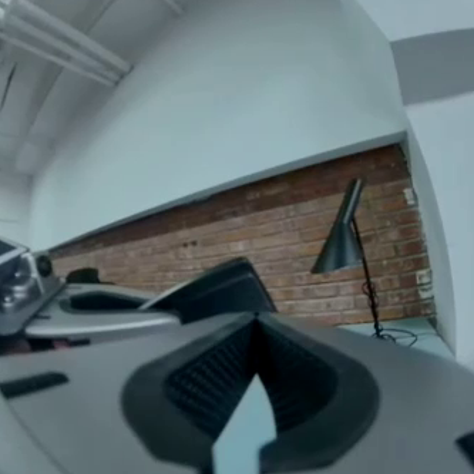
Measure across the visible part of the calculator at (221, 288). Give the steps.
Physical size ≈ 8.2 cm
Opposite edges: (155, 297), (263, 283)
Size in the image = √((263 − 155)² + (297 − 283)²) = 109 px
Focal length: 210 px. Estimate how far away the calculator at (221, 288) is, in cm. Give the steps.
Depth = focal length × physical size / size in the image = 210 × 8.2 / 109 = 15.8 cm
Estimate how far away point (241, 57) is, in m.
0.927
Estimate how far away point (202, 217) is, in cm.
107.9
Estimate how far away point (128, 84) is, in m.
1.389
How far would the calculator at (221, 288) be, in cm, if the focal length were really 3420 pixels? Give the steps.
Depth = focal length × physical size / size in the image = 3420 × 8.2 / 109 = 257.3 cm
